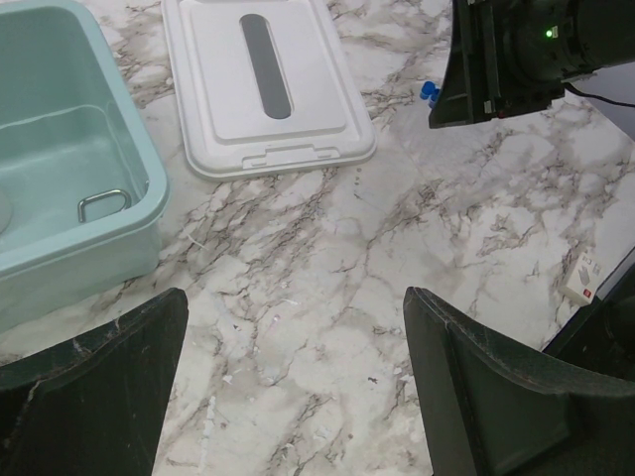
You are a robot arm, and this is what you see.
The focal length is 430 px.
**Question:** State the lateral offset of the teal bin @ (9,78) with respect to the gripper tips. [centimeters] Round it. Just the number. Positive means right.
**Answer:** -25

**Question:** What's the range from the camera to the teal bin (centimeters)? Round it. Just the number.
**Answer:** 36

